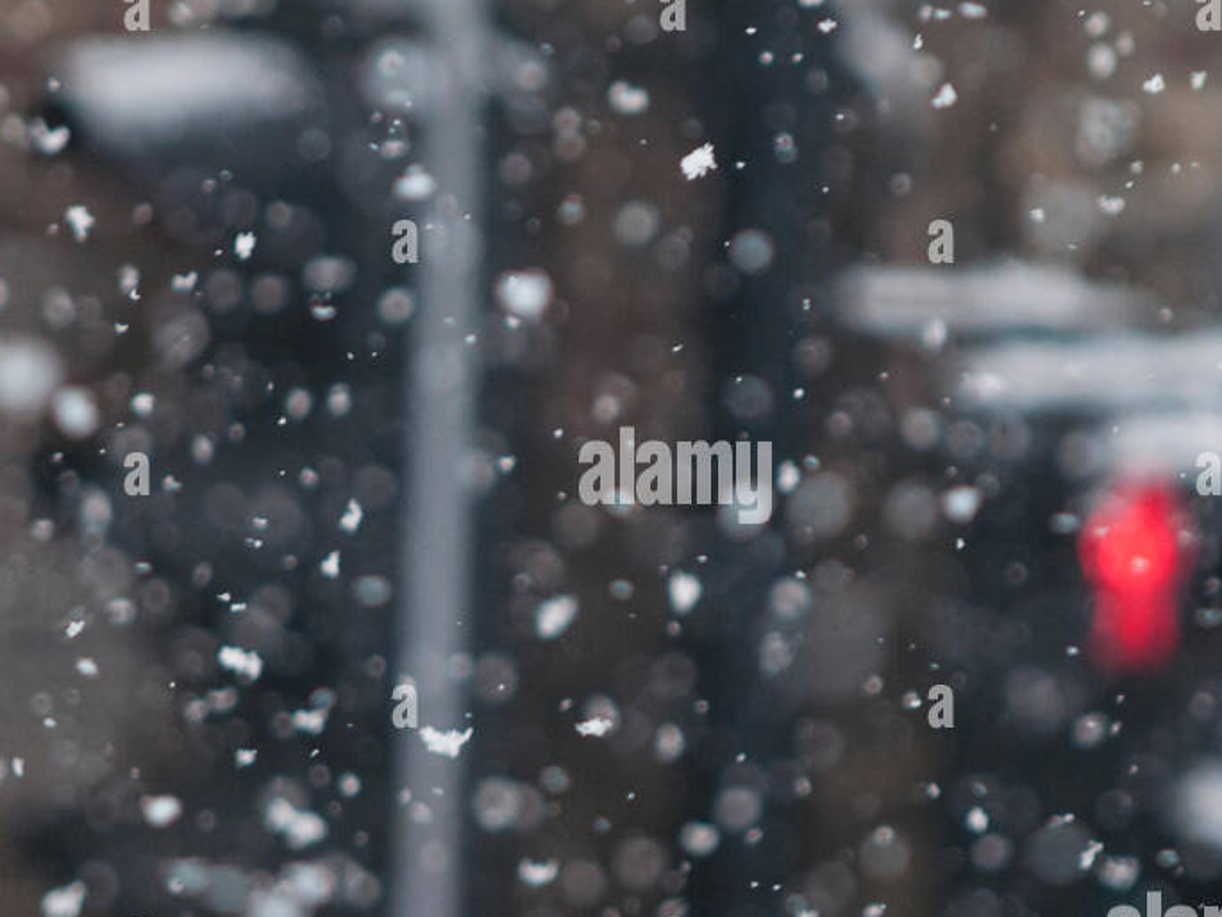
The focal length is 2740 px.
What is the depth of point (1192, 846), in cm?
224.5
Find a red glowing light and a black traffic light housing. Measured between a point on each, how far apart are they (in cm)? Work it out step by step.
Red glowing light: at (1133, 574), depth ≈ 226.1 cm
Black traffic light housing: at (311, 504), depth ≈ 223.8 cm
Gap in the image plane ≈ 67.8 cm
Depth gap = 226.1 - 223.8 = 2.3 cm
Straight-line distance = sqrt(gap in the image plane^2 + depth gap^2) = sqrt(67.8^2 + 2.3^2) = 67.8 cm
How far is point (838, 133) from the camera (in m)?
2.222
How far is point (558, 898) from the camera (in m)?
2.273
